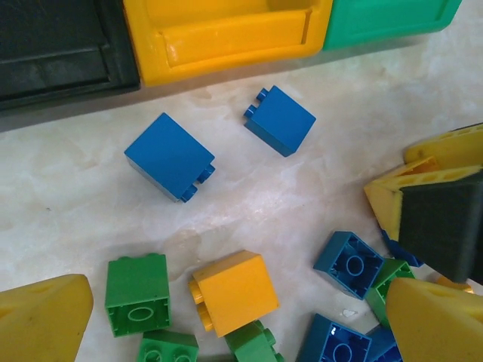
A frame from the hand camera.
Turned upside down, would this picture show the blue lego seen at [164, 154] on the gripper's left? no
If the two vertical halves of the frame changed places, would the green lego seen at [138, 305] be found to the right of the centre line? yes
If this photo were printed across a two-page spread, which page would the blue lego seen at [164, 154] be on, right or left? left
